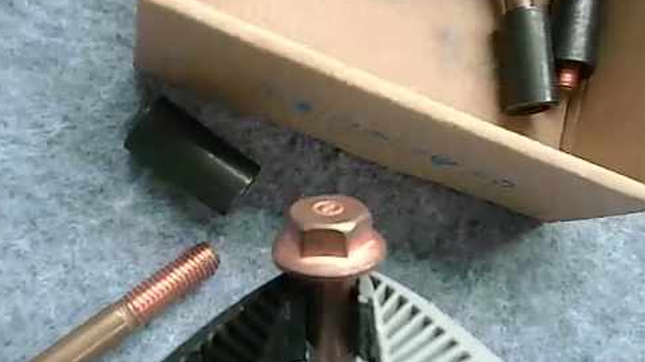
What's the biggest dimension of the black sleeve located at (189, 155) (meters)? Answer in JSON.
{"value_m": 0.034}
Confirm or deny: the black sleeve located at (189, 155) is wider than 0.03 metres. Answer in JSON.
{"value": false}
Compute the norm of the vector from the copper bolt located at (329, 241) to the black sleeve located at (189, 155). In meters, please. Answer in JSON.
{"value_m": 0.072}
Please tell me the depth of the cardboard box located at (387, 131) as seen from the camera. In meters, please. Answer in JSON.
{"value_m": 0.165}
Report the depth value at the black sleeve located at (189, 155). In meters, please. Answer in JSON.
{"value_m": 0.164}
